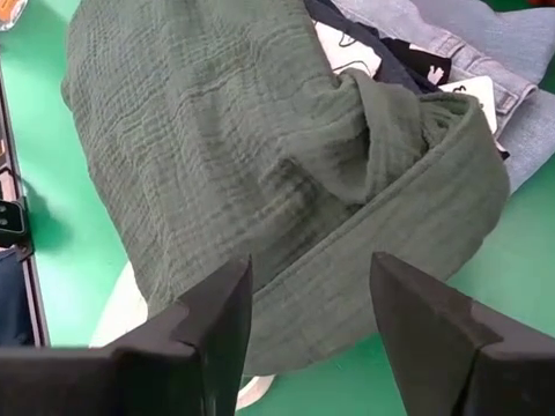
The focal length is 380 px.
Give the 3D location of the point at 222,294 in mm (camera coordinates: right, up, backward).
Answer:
(-11, -17, -75)

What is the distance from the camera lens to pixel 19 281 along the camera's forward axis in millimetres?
407

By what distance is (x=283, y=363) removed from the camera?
0.585ft

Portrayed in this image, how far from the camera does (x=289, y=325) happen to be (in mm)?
171

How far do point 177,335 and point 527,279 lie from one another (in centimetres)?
24.7

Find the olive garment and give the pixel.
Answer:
(258, 150)

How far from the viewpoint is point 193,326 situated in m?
0.06

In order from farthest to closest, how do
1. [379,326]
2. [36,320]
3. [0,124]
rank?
[0,124], [36,320], [379,326]

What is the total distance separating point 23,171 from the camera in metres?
0.46

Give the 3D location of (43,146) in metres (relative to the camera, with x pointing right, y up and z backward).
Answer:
(-0.290, 0.076, -0.463)

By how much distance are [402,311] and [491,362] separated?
30 mm

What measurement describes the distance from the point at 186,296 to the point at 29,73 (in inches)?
23.61

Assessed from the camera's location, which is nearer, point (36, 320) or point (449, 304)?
point (449, 304)

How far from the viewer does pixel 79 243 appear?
0.39m

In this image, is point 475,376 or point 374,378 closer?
point 475,376

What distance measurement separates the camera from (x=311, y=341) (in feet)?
0.57

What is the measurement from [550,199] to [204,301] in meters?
0.26

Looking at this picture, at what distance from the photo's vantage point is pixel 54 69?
0.51 m
